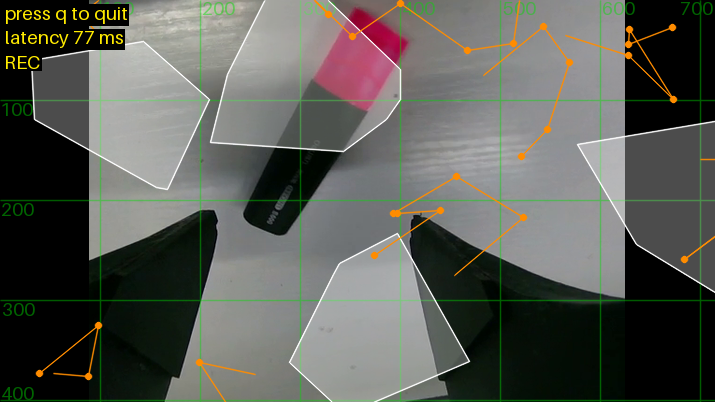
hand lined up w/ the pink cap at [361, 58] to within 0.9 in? no
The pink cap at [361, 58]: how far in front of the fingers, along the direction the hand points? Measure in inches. 1.8
